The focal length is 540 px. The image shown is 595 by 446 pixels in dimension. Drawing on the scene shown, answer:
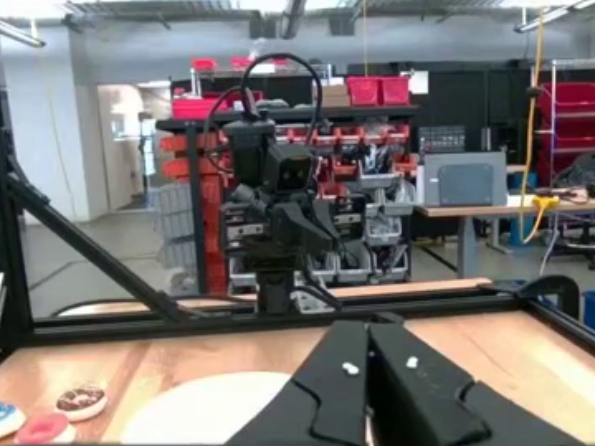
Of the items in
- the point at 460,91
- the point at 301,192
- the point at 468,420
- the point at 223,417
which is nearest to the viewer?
the point at 468,420

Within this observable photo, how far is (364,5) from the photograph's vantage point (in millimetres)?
4645

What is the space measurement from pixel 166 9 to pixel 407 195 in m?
3.463

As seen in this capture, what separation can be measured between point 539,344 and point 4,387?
62.1 centimetres

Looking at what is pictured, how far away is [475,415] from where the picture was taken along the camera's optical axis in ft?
0.203

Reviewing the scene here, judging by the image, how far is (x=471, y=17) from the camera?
4.764 metres

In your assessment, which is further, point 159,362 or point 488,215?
point 488,215

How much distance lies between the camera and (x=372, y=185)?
2226 mm

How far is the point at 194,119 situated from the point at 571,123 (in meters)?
2.336

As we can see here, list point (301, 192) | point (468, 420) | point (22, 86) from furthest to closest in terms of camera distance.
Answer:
point (22, 86) > point (301, 192) > point (468, 420)

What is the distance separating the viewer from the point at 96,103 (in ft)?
16.108

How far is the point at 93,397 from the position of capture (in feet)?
1.826

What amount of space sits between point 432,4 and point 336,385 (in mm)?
5135

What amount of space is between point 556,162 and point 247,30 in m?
2.951

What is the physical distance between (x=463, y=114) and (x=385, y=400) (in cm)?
396.2

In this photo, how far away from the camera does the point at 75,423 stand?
0.511 metres

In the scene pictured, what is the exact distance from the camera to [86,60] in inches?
189.99

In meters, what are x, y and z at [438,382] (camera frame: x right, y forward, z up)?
(0.019, 0.071, -0.022)

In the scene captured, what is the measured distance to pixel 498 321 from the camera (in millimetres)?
714

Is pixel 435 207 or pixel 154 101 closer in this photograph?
pixel 435 207

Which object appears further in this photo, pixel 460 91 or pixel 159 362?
pixel 460 91

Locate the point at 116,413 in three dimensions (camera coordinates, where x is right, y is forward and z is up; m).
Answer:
(-0.179, 0.527, -0.190)

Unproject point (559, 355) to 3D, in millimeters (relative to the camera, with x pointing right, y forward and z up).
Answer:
(299, 595, -152)
